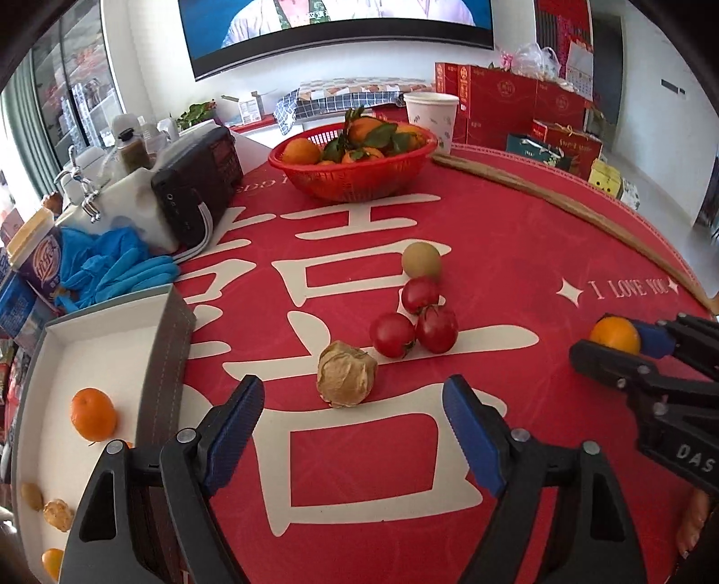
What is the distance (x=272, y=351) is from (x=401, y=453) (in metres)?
0.090

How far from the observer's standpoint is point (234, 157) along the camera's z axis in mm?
294

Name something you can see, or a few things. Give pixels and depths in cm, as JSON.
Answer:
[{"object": "papery husked fruit", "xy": [346, 373], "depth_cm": 11.5}]

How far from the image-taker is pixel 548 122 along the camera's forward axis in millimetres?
909

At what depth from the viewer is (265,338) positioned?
161 millimetres

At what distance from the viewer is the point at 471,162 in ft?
0.923

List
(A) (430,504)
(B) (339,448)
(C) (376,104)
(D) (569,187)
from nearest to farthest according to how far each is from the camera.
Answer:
1. (A) (430,504)
2. (B) (339,448)
3. (D) (569,187)
4. (C) (376,104)

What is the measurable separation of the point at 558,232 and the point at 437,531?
10.00 inches

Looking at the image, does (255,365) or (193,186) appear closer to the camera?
(255,365)

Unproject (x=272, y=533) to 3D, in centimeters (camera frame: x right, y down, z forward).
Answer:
(-3.7, 10.3, 9.0)

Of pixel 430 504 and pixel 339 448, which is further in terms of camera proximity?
pixel 339 448

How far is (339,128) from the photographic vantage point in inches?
11.69

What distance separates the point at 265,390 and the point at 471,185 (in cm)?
27.4

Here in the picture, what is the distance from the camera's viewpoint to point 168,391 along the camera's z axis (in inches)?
4.95

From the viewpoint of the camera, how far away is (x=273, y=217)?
9.88 inches

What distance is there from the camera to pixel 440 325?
130 millimetres

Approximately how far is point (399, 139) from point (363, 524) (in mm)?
280

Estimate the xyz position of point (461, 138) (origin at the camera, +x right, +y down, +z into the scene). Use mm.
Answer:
(532, -823, 1092)
